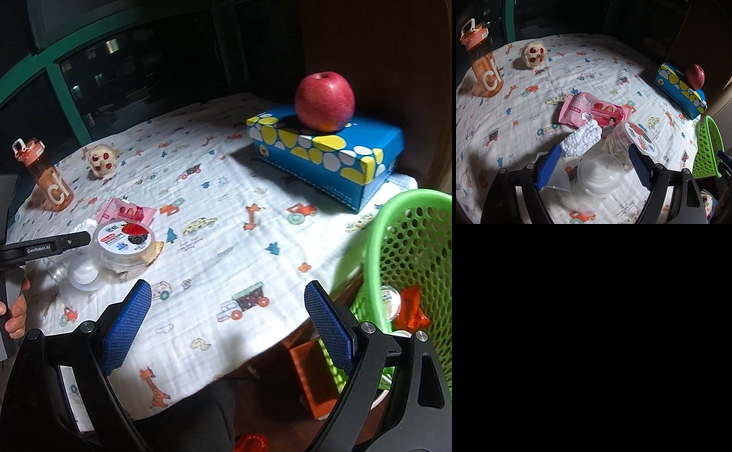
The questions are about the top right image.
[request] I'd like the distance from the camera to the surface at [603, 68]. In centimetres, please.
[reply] 31.8 cm
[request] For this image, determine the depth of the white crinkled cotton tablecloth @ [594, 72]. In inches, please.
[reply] 11.6 in
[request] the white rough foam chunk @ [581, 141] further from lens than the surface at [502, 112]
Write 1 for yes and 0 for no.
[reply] 0
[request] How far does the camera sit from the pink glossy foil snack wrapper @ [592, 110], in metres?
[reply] 0.201 m
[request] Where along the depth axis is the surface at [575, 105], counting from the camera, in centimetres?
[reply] 19.3 cm
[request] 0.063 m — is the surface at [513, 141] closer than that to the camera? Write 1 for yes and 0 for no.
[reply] 0
